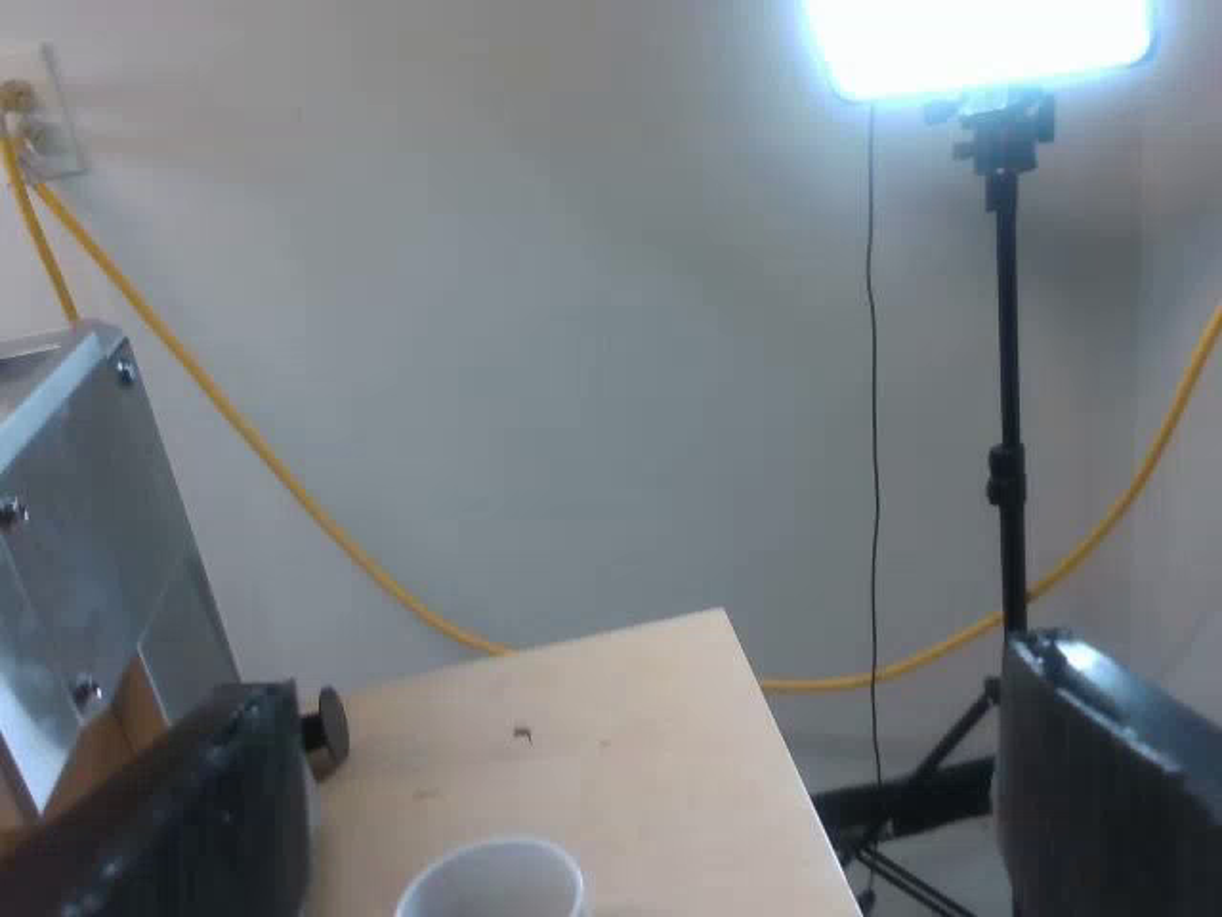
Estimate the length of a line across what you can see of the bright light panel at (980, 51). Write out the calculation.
Real span: about 24.3 cm
Endpoints: (816, 51), (1146, 51)
Span in the image = 1146 - 816 = 330 px
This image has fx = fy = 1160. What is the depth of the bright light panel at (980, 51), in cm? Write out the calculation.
Distance from the camera = focal length * real span / span in the image = 1160 * 24.3 / 330 = 85.4 cm
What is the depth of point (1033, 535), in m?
1.483
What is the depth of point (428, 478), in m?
1.293
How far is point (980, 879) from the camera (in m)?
1.555
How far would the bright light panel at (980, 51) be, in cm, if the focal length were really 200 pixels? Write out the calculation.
Distance from the camera = focal length * real span / span in the image = 200 * 24.3 / 330 = 14.7 cm
